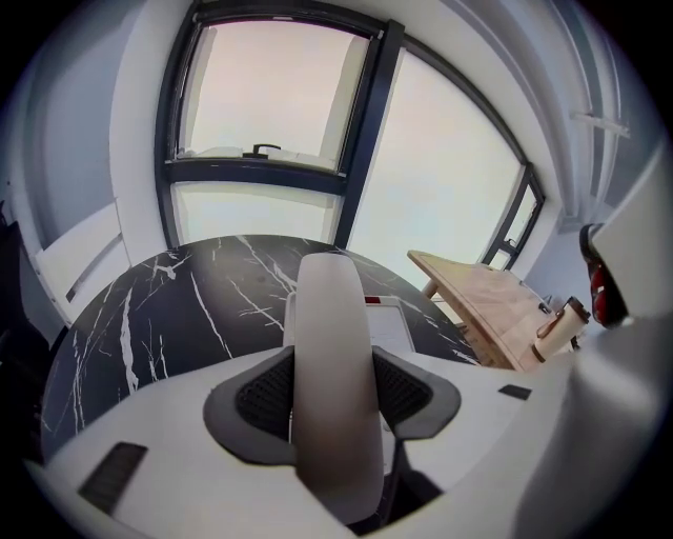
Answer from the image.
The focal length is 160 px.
Find a pale telephone handset. Give the pixel, then the depth in centimeters. -> (331, 317), 9.9 cm
How much is the distance from the surface at (371, 208) to the surface at (294, 250)? Give it in centimeters. -> 60.8 cm
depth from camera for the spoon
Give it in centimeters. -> I don't see a spoon.
Depth of the surface at (311, 135) from the viewer? Give it in centimeters. -> 59.2 cm
